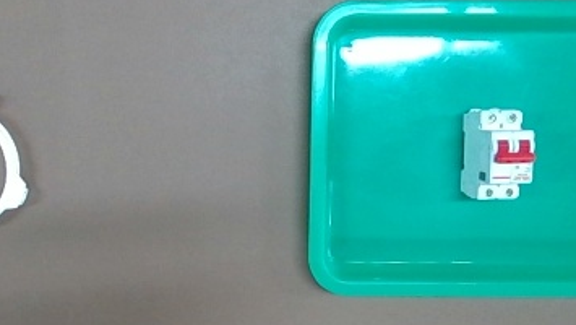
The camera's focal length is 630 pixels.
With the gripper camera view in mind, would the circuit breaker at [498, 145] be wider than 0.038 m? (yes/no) yes
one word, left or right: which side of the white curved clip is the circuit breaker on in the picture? right
